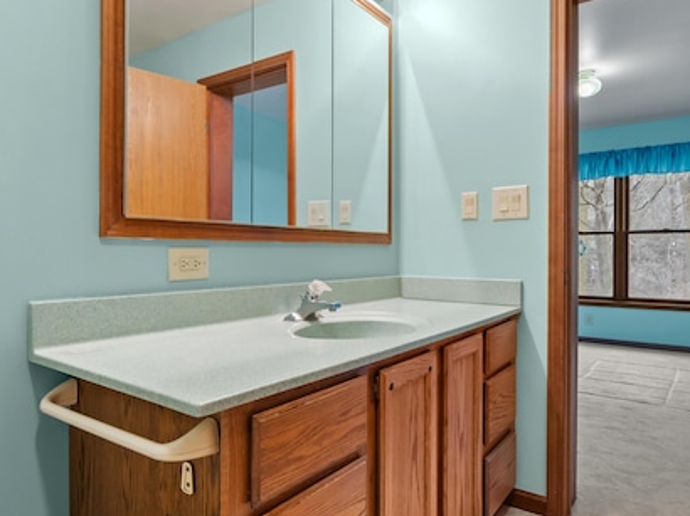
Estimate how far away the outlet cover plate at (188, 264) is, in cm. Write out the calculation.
Edges: (167, 264), (209, 264)
Actual size ≈ 11.5 cm
Size in the image = 209 - 167 = 42 px
Focal length ≈ 480 px
Distance from the camera = focal length · actual size / size in the image = 480 · 11.5 / 42 = 131.4 cm
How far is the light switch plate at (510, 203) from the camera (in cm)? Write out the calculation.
Edges: (491, 203), (529, 203)
Actual size ≈ 14.6 cm
Size in the image = 529 - 491 = 38 px
Distance from the camera = focal length · actual size / size in the image = 480 · 14.6 / 38 = 184.4 cm
